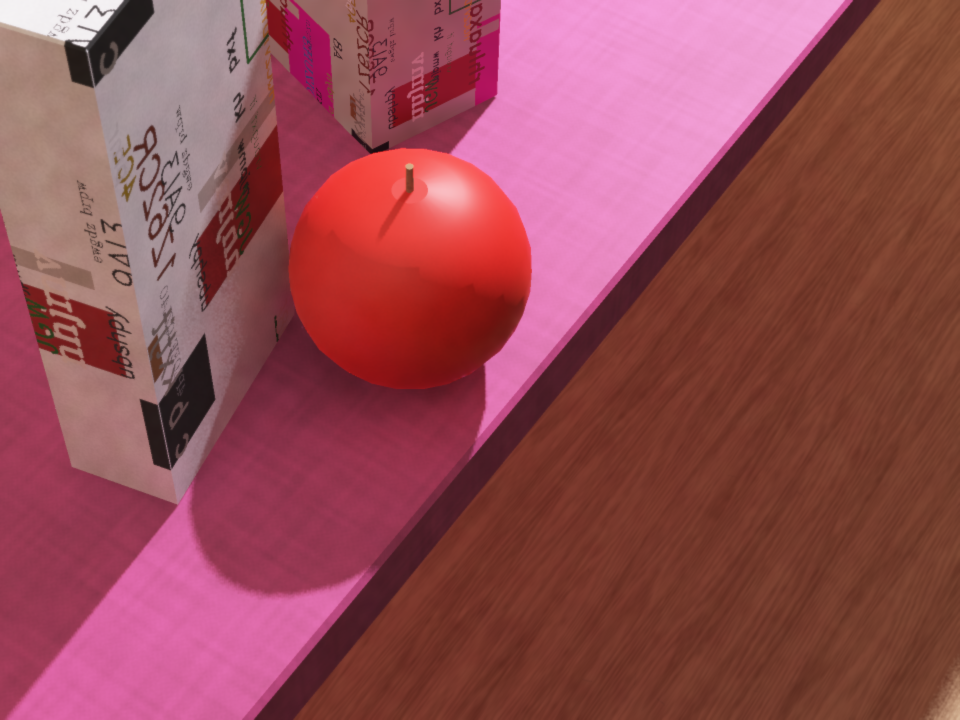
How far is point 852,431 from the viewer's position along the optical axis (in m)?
1.569

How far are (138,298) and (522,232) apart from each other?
0.136m

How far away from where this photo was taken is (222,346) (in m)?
0.537

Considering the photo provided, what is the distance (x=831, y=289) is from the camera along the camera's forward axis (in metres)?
1.676

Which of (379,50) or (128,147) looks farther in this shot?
(379,50)

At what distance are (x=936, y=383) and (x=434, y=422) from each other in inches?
44.43

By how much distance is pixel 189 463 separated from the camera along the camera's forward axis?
21.29 inches

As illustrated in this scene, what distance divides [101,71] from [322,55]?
0.234 m

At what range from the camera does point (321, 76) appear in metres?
0.645

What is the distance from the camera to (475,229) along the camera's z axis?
20.83 inches

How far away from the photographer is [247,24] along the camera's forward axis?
18.88 inches

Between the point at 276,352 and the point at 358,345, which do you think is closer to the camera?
the point at 358,345

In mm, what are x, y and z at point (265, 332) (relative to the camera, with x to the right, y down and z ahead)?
(-71, -9, 570)

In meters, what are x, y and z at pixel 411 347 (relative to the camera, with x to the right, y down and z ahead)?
(-0.021, -0.004, 0.530)

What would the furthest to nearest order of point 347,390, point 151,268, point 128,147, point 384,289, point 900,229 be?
point 900,229 > point 347,390 > point 384,289 > point 151,268 > point 128,147

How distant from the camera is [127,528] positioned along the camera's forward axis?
1.762 feet

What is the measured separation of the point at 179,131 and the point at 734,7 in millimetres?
313

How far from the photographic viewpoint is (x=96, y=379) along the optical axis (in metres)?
0.505

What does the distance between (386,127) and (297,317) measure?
8.7 centimetres

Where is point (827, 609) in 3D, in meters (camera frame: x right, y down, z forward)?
(0.291, 0.209, 1.451)

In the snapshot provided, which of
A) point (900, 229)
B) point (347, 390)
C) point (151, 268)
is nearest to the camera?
point (151, 268)
